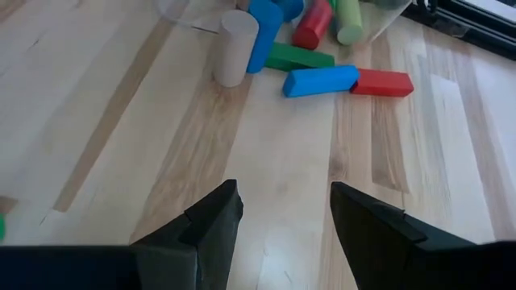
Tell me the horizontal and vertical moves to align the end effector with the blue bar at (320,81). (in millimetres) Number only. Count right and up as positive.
45, 27
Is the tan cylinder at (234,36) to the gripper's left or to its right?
left
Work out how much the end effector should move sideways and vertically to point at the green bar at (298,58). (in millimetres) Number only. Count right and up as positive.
26, 46
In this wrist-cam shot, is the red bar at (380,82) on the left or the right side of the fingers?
right
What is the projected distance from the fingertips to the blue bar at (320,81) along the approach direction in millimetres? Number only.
161
